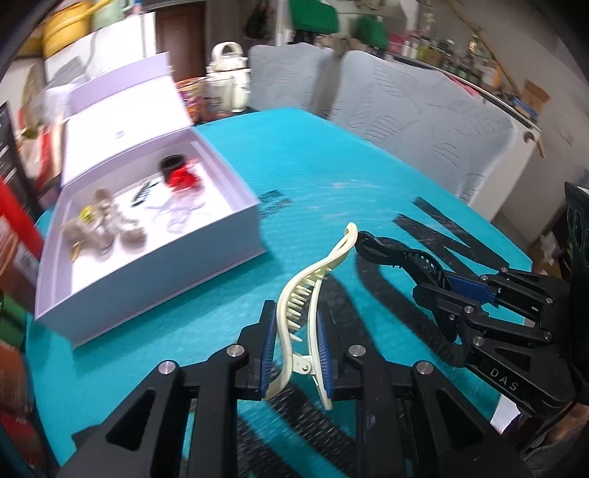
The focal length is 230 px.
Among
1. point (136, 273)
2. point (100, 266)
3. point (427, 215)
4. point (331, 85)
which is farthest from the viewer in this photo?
point (331, 85)

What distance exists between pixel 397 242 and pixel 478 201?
1.177ft

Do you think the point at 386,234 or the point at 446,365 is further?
the point at 386,234

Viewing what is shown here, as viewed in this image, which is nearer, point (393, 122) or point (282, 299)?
point (282, 299)

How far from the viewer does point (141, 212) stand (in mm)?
230

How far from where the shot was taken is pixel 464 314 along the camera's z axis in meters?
0.103

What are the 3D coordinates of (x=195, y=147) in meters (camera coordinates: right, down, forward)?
(-0.142, -0.147, 0.283)

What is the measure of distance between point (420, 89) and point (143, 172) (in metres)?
0.581

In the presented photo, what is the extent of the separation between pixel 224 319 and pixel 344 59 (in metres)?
0.603

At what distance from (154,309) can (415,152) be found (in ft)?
1.712

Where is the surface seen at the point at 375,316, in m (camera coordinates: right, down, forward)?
(0.068, 0.056, 0.173)

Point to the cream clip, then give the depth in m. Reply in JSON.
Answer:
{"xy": [313, 291], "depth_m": 0.117}

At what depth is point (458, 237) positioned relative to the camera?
23.8 cm

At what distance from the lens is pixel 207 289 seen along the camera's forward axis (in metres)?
0.179

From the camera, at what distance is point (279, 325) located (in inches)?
4.06

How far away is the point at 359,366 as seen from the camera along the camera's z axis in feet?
0.231

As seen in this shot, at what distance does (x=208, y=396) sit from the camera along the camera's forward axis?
0.179ft

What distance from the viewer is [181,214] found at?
230 millimetres

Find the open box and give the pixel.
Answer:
(236, 206)
